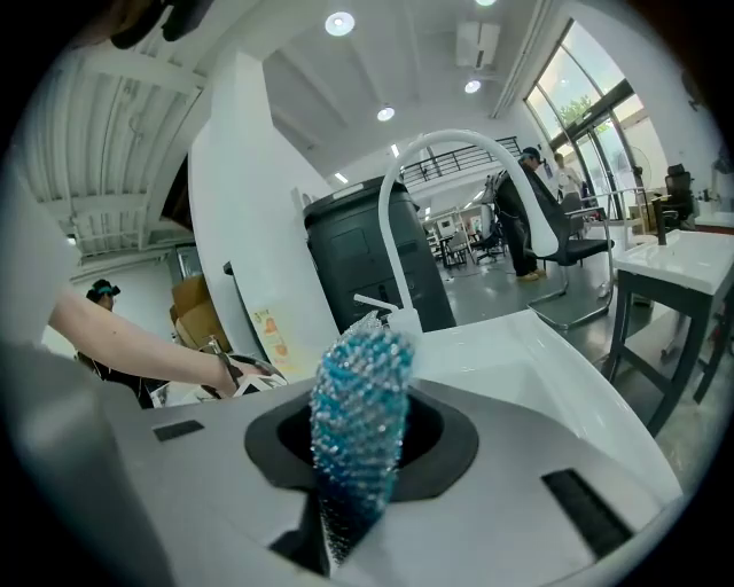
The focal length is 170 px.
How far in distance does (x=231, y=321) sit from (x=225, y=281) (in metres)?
0.313

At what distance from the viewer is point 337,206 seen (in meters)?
0.693

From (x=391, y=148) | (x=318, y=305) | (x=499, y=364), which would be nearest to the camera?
(x=499, y=364)

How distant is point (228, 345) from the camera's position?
1.208 metres

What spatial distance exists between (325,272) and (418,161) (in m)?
6.085

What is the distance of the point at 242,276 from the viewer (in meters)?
0.551

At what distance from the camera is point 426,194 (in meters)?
4.544

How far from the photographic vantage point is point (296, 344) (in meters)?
0.416

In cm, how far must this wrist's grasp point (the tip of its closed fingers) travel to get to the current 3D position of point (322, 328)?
57.7

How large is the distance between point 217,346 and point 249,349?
573 mm

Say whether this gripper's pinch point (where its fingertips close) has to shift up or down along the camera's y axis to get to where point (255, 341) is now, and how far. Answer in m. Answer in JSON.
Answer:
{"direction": "down", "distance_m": 0.333}

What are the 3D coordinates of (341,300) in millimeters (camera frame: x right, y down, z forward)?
(-120, 46, 780)

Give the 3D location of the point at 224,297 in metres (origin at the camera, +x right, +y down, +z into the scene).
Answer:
(-1.099, 0.052, 1.109)

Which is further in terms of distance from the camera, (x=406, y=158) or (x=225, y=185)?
(x=225, y=185)

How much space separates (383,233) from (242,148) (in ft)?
2.187

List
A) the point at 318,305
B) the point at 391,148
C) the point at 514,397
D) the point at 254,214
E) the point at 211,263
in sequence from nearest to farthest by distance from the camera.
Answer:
1. the point at 514,397
2. the point at 254,214
3. the point at 318,305
4. the point at 211,263
5. the point at 391,148

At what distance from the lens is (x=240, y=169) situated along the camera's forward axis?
0.459m

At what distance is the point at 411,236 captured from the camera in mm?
726

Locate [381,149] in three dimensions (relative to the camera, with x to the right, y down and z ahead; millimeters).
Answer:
(454, -4699, 4831)

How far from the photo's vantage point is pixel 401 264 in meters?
0.735

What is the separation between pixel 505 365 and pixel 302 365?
0.442 m

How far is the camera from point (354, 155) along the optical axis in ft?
16.207

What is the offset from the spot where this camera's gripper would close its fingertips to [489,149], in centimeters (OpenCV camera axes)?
(13.9, -20.6, 2.7)

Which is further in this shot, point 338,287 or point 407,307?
point 338,287

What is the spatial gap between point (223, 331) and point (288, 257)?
1.212 meters

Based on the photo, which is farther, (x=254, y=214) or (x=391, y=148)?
(x=391, y=148)

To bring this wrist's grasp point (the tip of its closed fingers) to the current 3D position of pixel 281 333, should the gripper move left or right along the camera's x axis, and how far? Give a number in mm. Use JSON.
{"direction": "left", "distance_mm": 204}
